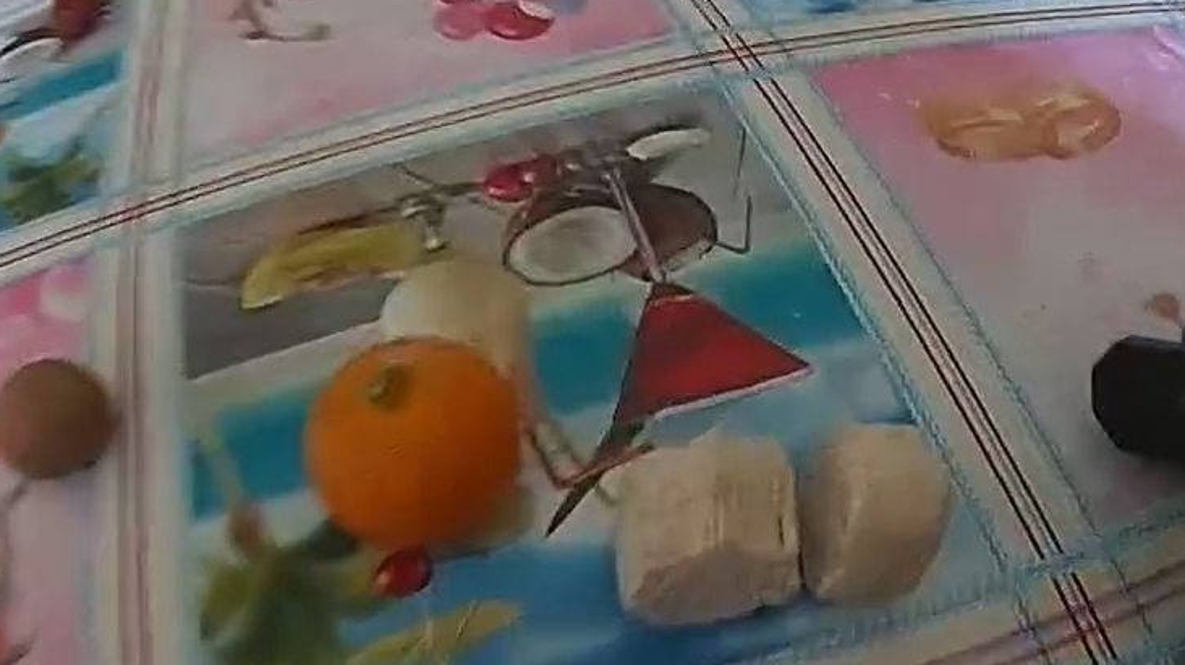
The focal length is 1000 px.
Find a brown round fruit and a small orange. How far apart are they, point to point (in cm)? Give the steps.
Brown round fruit: at (52, 423), depth ≈ 16.0 cm
Small orange: at (411, 444), depth ≈ 14.0 cm
Difference across the image ≈ 6.8 cm
Depth difference = 16.0 − 14.0 = 2.0 cm
Straight-line distance = √(difference across the image² + depth difference²) = √(6.8² + 2.0²) = 7.1 cm
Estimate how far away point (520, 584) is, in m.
0.151
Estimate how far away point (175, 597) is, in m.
0.155
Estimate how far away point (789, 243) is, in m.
0.184
